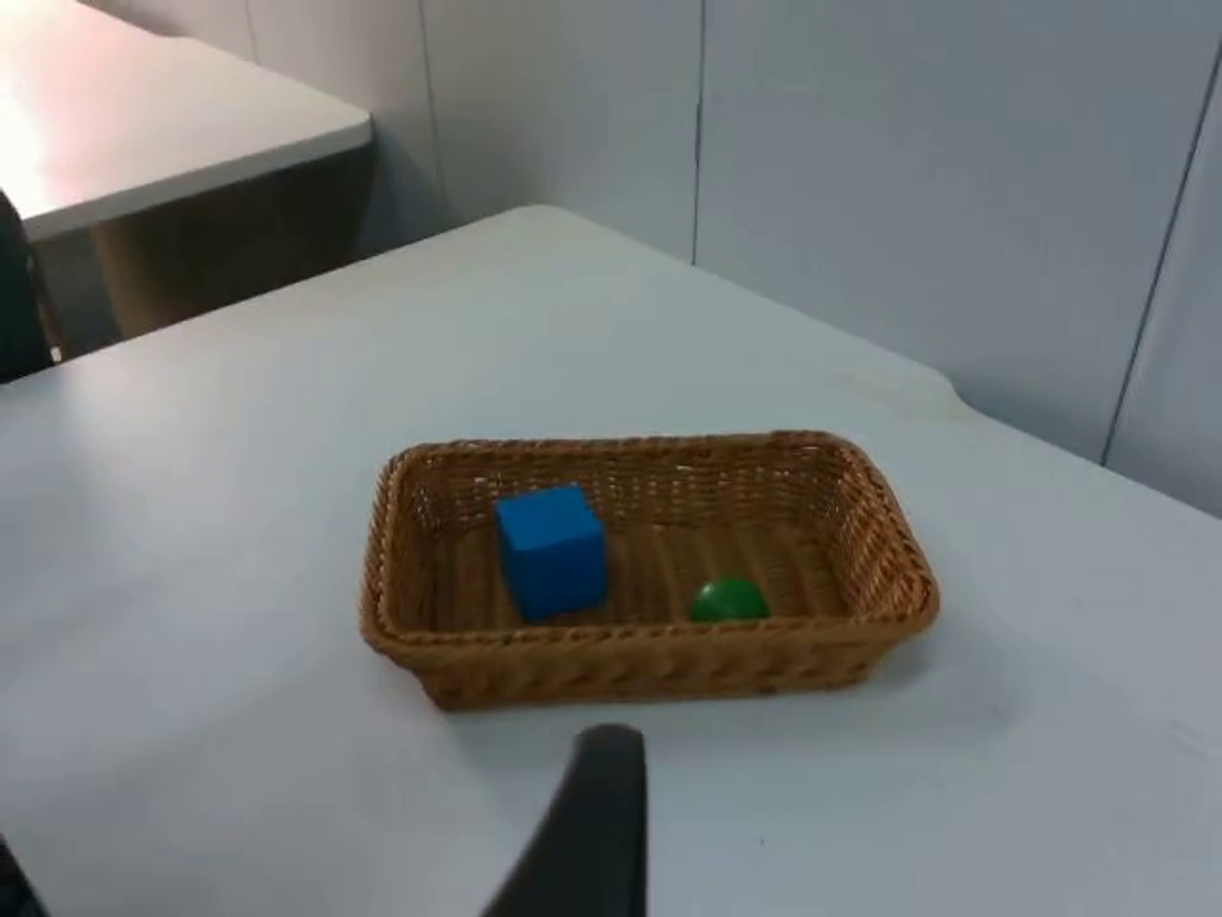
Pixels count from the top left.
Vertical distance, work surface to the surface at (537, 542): 6.7 centimetres
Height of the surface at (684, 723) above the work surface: 0.0 centimetres
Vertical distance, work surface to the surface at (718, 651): 5.3 centimetres
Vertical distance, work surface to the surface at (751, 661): 4.0 centimetres
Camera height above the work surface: 46.0 centimetres
